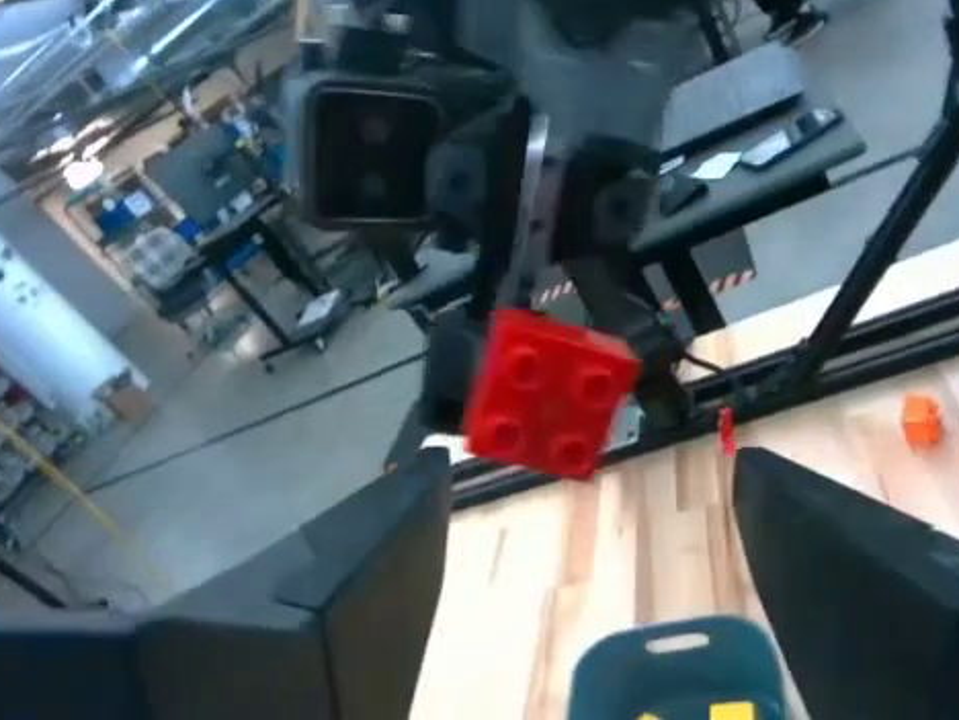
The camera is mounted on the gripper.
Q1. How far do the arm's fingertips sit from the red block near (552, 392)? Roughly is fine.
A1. 4 cm

